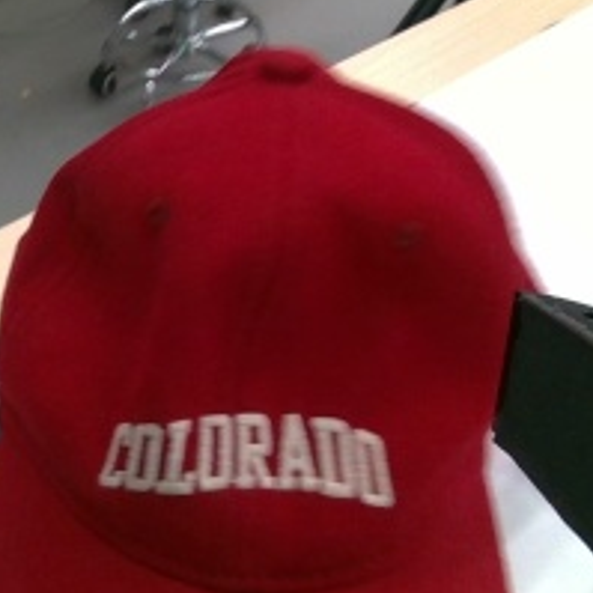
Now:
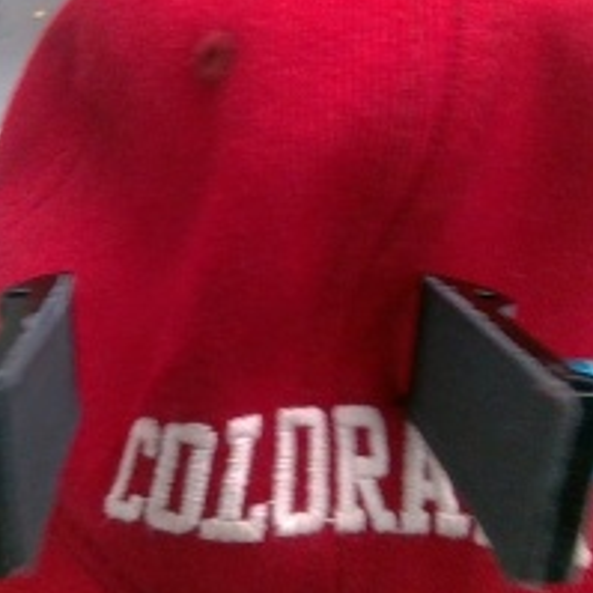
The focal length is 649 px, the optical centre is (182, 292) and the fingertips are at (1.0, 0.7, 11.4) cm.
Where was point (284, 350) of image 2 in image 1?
[202, 381]
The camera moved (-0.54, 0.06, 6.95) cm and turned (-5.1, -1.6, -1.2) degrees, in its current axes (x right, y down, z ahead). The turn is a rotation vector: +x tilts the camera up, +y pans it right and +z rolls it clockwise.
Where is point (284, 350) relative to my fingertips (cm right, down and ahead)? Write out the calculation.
Match in image 1: (202, 381)
Lens distortion: small
Corrected for the turn = (202, 381) rotated by (5.1, 1.6, 1.2) degrees = (219, 323)
Parallax in x = 219 - 284 = -65 px
Pixels from centre = 219 - 182 = 37 px
Depth = (focal length * move right - pixels from centre * move ahead) / parallax = (649 * (-0.54) - 37 * 6.95) / (-65) = (-350.46 - 257.15) / (-65) = -607.61 / (-65) = 9.3 cm
Right of the camera = (x - centre x) * depth / focal length = (284 - 182) * 9.3 / 649 = 1.5 cm
Down from the camera = (y - centre y) * depth / focal length = (350 - 292) * 9.3 / 649 = 0.8 cm
From the fingertips = (right, down, depth) - fingertips = (1.5, 0.8, 9.3) - (1.0, 0.7, 11.4) = (0.5, 0.1, -2.1) cm
Would closing now pinch that exact spot? yes
